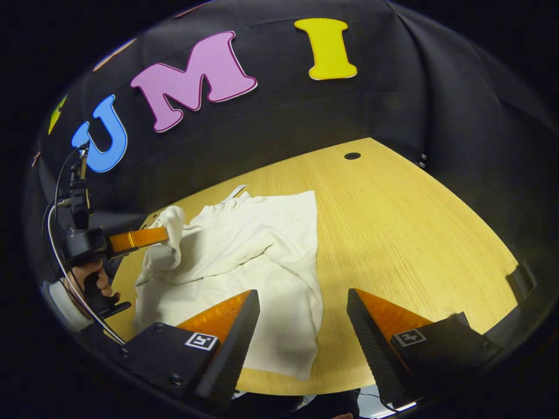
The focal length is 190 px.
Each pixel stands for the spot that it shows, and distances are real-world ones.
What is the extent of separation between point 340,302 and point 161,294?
1.345ft

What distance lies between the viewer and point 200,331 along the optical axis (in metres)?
0.077

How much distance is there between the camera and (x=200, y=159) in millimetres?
642

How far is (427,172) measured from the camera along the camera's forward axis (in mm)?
622

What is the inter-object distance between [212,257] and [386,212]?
0.395m

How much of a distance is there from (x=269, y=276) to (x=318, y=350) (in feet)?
0.549

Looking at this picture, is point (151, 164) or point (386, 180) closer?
point (386, 180)

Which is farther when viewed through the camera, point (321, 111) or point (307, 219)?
point (321, 111)

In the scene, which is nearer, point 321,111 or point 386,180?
point 386,180

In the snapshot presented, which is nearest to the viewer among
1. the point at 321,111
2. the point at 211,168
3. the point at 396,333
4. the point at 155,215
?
the point at 396,333

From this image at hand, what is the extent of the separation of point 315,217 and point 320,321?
238 mm

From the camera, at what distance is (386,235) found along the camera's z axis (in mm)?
297

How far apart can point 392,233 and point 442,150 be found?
55.8cm

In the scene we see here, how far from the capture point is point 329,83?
46.0 cm

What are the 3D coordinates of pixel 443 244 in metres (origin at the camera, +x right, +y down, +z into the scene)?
(0.279, 0.067, 0.225)

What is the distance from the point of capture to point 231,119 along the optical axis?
53.5 centimetres

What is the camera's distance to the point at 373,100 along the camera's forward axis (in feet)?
1.683

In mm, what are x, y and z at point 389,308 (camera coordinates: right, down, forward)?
(70, 74, 90)

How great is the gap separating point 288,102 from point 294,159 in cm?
26.2

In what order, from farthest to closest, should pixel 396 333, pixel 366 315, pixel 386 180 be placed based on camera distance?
pixel 386 180 > pixel 366 315 > pixel 396 333

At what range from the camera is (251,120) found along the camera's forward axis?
0.553 metres

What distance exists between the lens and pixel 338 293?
247 mm

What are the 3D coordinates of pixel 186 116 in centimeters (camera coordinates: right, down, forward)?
(-31.4, -34.1, 48.5)
